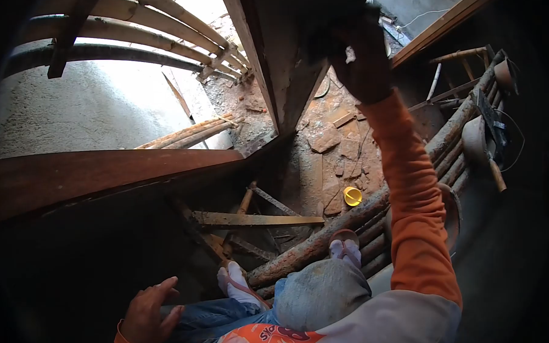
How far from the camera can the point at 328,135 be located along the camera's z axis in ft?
6.348

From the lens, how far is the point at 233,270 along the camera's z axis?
1.656 ft

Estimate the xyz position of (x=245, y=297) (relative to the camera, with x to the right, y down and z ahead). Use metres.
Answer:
(-0.084, 0.369, 0.452)

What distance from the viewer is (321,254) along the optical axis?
1.636ft

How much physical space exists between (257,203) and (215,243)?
0.933 m

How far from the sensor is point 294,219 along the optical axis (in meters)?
1.145

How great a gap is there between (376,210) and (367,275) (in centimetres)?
23.9

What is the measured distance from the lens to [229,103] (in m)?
2.010

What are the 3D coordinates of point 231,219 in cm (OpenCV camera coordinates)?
(-17.0, 19.0, 71.7)

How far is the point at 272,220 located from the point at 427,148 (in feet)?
2.574

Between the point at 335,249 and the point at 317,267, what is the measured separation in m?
0.282

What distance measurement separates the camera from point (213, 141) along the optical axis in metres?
2.017

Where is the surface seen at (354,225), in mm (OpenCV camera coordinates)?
(231, 156, 486)

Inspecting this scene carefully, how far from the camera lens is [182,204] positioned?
24.30 inches

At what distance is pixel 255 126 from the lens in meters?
1.998

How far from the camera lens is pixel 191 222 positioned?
0.581 m

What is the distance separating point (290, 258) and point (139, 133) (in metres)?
1.137
